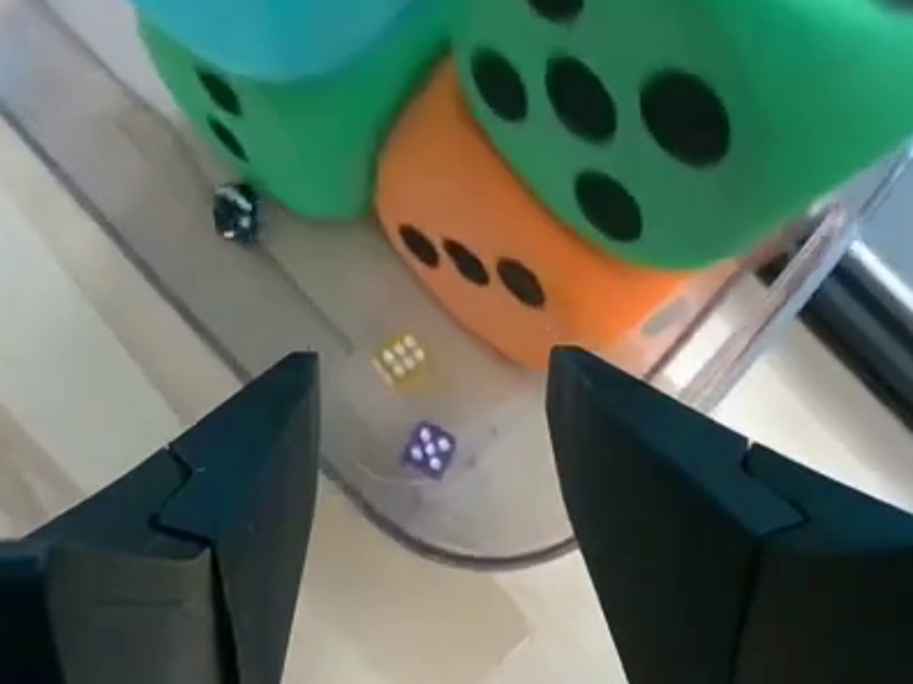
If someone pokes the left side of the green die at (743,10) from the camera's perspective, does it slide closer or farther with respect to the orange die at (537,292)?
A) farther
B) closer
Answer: A
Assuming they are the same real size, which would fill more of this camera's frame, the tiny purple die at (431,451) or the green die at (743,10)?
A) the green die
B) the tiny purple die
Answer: A
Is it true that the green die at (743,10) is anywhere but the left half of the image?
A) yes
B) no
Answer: A
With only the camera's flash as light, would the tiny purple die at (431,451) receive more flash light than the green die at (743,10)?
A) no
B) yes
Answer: A
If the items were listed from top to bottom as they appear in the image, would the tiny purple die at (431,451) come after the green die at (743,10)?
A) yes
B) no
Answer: A
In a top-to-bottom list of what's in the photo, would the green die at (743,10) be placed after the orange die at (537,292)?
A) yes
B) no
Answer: B
